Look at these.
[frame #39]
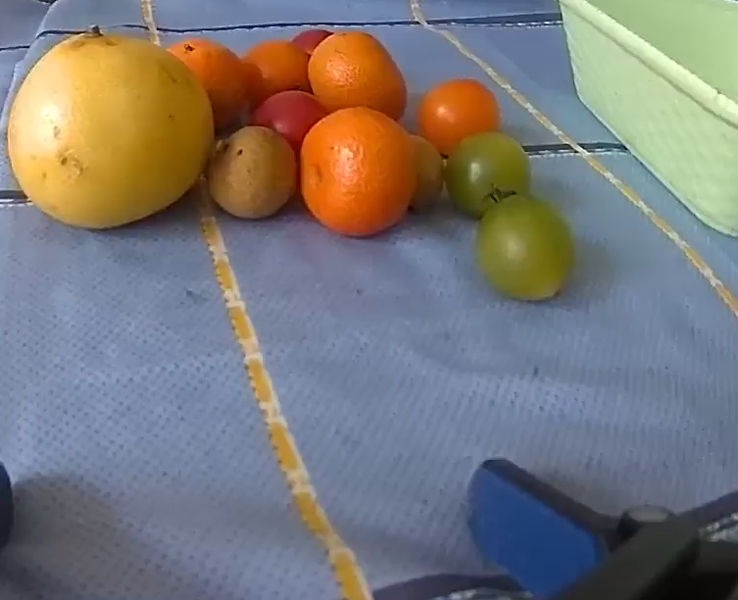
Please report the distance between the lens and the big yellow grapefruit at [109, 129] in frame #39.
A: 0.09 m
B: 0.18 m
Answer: B
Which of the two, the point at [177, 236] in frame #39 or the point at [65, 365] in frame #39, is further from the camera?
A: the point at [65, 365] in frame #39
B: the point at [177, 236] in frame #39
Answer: B
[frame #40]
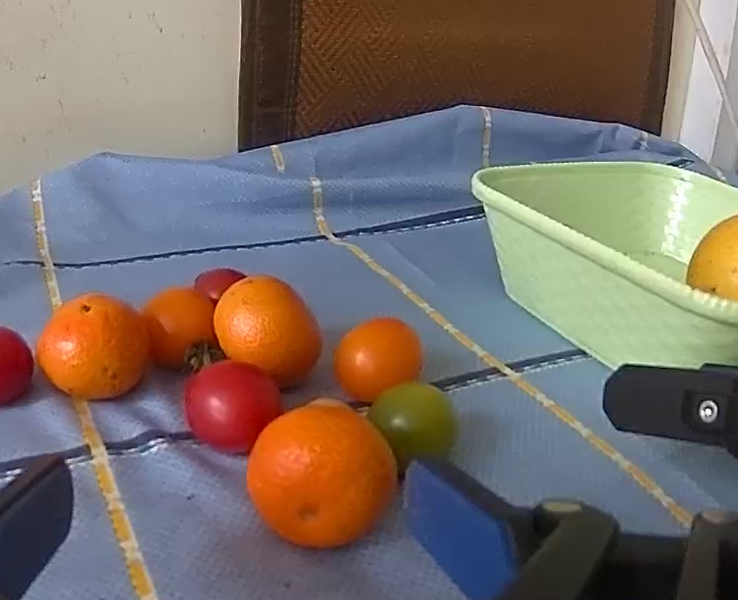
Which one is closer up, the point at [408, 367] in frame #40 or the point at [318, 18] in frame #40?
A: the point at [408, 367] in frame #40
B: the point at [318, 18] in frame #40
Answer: A
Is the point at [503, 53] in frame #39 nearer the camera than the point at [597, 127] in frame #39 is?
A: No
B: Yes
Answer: A
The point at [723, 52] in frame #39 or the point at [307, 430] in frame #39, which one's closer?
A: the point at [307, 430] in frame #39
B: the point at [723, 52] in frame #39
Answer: A
